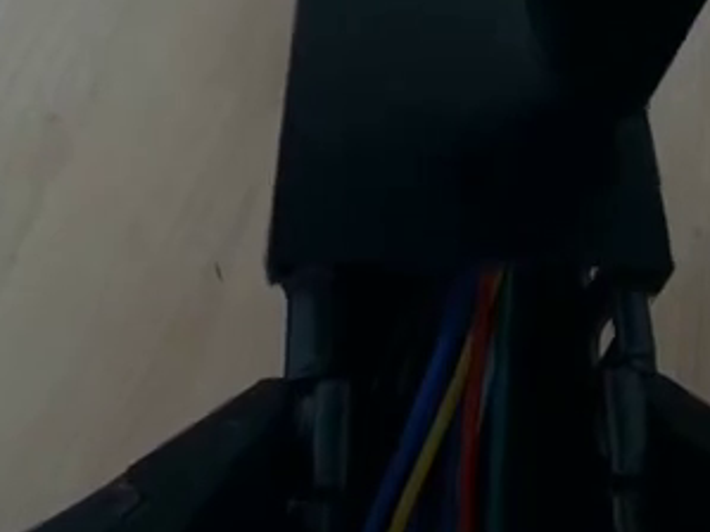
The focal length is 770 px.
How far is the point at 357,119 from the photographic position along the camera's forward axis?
101 millimetres

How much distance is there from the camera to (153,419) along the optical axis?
135mm

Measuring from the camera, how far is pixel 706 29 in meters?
0.173

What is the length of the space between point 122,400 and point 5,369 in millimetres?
23

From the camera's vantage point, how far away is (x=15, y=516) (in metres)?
0.129

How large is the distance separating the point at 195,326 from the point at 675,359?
87 mm

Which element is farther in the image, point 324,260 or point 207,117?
point 207,117

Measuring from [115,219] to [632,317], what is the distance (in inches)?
4.08

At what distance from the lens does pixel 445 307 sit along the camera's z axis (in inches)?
3.87

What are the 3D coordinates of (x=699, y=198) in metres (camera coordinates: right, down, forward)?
(0.069, -0.014, 0.151)

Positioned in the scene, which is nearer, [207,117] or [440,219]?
[440,219]

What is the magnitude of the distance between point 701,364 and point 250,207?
0.296 ft

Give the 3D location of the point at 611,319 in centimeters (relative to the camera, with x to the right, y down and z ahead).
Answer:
(3.3, 0.7, 9.6)

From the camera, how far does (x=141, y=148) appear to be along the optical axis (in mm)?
164

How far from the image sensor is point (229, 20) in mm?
180

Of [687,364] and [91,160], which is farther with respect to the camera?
[91,160]

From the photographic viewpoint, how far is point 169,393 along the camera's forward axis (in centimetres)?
13.7

